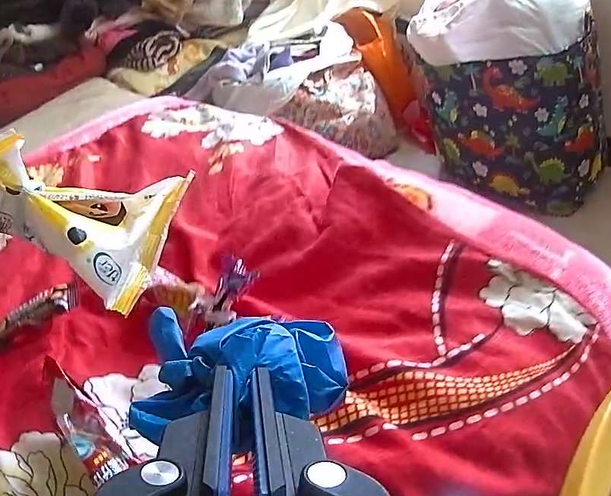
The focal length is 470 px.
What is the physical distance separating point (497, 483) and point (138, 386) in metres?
0.200

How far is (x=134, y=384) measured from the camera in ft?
0.816

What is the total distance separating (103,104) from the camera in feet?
3.313

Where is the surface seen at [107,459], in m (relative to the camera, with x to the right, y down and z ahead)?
(-0.089, 0.097, 0.183)

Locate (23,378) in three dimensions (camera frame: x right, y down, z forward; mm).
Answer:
(-180, 84, 251)

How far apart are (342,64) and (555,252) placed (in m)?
1.229

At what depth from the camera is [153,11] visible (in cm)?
147.9

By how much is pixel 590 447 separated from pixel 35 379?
11.80 inches

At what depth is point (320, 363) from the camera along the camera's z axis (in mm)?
147

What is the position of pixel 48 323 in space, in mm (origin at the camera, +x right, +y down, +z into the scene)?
(-179, 52, 287)

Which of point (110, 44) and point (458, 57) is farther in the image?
point (110, 44)

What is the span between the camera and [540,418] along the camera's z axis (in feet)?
0.668

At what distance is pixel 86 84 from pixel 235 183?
123.1cm

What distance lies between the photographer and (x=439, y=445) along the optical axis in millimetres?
200

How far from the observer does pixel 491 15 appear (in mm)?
879

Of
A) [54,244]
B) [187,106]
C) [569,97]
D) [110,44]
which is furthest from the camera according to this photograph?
[110,44]

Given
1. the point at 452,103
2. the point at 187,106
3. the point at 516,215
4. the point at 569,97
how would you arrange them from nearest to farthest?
1. the point at 516,215
2. the point at 187,106
3. the point at 569,97
4. the point at 452,103

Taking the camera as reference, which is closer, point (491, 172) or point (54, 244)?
point (54, 244)

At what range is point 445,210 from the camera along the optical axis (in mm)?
352

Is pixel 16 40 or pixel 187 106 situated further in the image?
pixel 16 40

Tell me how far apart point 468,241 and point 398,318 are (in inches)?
2.84

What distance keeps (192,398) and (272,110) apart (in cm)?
126.5

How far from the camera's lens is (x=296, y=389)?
12.8 cm
